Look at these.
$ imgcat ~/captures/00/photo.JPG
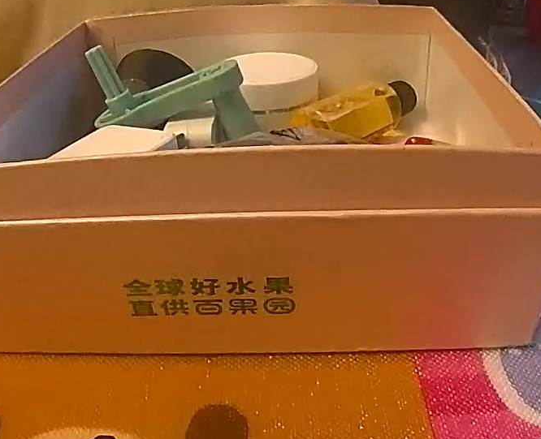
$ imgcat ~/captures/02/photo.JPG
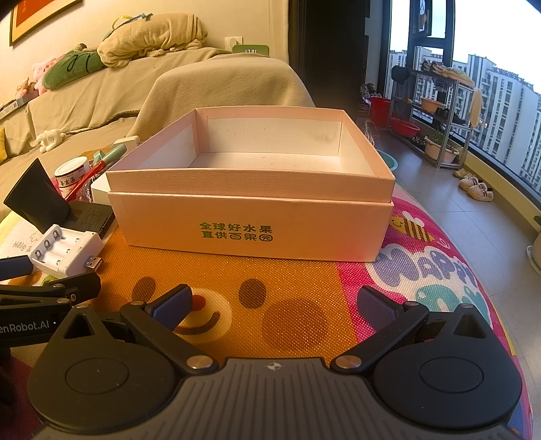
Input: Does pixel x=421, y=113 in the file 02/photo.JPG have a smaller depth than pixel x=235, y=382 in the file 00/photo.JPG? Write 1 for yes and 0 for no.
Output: 0
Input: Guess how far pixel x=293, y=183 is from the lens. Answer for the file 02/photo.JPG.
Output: 143 millimetres
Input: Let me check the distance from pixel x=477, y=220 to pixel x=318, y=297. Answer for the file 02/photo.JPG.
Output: 1553 millimetres
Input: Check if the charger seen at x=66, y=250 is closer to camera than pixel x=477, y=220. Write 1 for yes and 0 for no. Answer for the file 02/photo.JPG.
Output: 1
